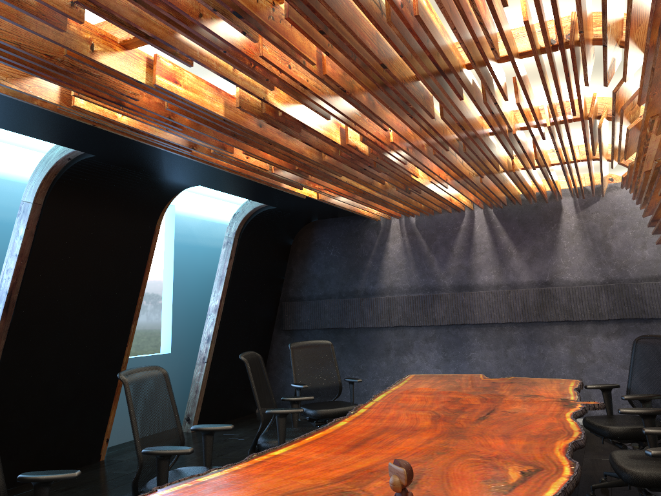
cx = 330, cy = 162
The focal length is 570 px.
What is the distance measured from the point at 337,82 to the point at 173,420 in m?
2.48

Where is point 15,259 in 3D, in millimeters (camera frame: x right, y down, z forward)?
(-2953, 909, 5312)

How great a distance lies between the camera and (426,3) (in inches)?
117

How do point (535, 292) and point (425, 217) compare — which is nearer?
point (535, 292)

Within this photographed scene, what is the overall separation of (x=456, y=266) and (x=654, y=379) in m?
3.95

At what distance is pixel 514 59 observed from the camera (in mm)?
3346

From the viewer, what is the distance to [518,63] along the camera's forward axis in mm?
3552

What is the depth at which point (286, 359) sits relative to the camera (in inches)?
366

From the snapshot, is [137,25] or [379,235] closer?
[137,25]

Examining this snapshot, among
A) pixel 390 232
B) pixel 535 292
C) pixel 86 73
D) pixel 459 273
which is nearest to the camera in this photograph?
pixel 86 73

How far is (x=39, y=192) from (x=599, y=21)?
16.4ft

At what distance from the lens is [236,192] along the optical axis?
7112mm

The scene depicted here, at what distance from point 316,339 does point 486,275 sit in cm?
292

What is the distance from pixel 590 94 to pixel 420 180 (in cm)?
198

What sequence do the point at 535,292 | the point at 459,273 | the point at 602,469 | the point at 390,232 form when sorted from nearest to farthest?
the point at 602,469
the point at 535,292
the point at 459,273
the point at 390,232

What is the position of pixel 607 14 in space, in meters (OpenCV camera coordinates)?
(1.37, -0.73, 2.80)

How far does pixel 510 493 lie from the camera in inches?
85.2

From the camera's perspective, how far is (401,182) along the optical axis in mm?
6337

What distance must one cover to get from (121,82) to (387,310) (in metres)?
6.25

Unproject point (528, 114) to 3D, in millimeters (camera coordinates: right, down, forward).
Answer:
(1612, -394, 4613)

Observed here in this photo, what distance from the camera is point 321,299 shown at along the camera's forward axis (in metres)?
9.26

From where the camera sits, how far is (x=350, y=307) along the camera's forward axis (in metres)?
9.00

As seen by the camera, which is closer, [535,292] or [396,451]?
[396,451]
